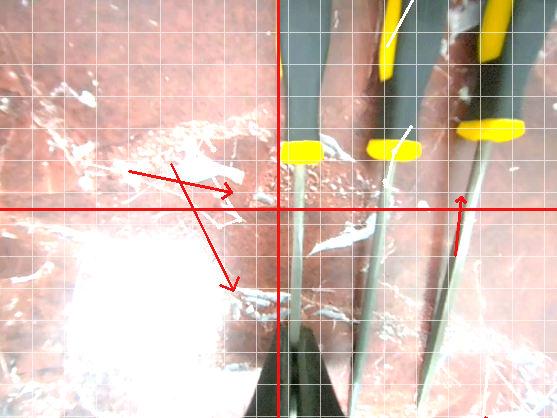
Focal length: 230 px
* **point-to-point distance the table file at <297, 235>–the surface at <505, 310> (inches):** 3.9
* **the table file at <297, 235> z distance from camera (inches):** 3.3
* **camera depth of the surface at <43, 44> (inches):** 3.1
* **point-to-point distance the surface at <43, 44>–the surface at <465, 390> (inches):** 8.2
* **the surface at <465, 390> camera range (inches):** 4.1
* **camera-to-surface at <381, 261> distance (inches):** 3.5
